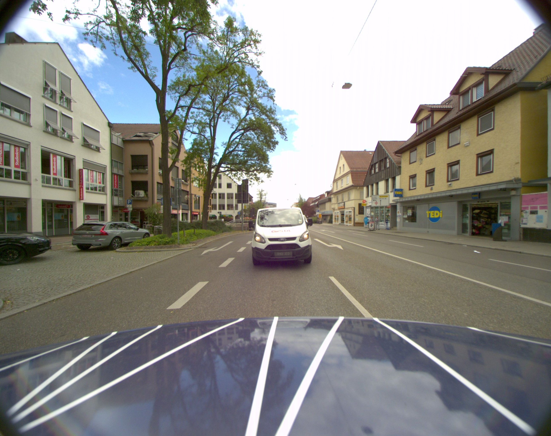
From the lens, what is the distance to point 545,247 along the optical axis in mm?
9401

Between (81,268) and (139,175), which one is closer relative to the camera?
(81,268)

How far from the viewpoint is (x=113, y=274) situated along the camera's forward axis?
250 inches

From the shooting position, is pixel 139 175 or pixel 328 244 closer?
pixel 328 244

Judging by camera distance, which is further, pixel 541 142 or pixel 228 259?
pixel 541 142

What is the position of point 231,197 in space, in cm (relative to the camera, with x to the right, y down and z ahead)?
(-1387, -687, 5974)

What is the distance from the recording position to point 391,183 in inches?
913

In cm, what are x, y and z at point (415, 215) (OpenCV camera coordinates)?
(1395, -42, 1949)

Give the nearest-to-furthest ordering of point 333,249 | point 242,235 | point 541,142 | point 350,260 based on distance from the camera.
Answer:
point 350,260
point 333,249
point 541,142
point 242,235

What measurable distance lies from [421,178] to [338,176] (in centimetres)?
2500

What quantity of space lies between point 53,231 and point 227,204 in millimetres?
42476

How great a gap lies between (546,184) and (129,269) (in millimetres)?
18523

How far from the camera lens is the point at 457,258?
7.37 meters

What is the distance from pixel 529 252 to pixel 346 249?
773 cm

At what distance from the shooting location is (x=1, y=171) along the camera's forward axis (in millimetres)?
13950

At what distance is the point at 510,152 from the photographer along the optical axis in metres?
11.4

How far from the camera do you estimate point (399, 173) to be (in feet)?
70.8

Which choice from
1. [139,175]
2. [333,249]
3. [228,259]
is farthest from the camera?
[139,175]

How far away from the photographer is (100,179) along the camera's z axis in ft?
65.0

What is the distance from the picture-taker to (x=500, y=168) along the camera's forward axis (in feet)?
39.0

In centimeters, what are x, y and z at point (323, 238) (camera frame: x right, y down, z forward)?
(362, 139, 1487)

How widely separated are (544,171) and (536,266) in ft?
29.6

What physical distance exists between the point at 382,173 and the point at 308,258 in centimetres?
2389
